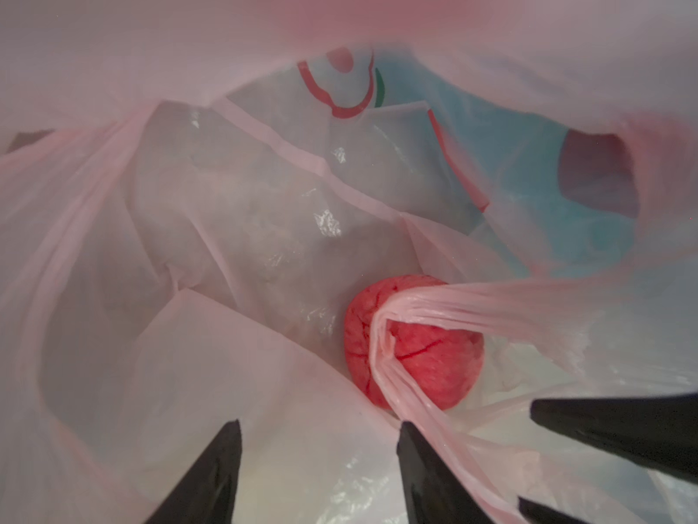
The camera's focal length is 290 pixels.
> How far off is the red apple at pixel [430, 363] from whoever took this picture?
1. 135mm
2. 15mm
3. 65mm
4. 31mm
1
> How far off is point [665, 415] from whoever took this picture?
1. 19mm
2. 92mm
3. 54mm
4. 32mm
2
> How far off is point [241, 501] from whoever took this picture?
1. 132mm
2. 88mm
1
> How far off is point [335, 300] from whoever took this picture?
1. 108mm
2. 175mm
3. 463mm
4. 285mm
2
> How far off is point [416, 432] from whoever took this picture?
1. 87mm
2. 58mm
1
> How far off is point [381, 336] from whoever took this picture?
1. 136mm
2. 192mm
1
